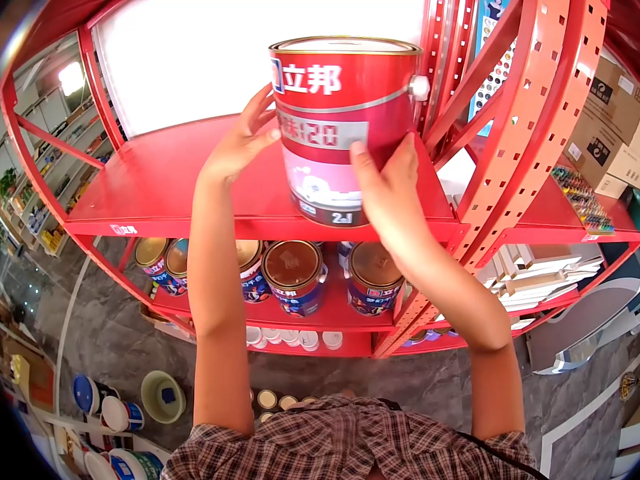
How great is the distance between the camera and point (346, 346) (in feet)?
4.462

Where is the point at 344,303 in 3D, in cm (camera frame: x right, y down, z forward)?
(8.5, 22.7, 85.3)

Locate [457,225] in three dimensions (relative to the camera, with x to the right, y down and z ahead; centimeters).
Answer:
(21.6, -2.1, 34.5)

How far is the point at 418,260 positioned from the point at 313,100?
0.197 meters

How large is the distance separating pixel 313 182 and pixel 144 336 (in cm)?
213.1

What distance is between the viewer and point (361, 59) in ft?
0.641

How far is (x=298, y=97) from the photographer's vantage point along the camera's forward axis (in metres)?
0.234

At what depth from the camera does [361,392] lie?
4.019ft

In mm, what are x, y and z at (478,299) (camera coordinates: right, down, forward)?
(175, 69, 226)

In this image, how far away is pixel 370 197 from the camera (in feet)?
0.689

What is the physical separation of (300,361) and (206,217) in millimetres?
1354

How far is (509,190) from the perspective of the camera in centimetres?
26.9

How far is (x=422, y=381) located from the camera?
1.304 m

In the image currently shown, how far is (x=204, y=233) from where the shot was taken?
29.2cm

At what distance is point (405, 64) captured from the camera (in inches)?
7.76
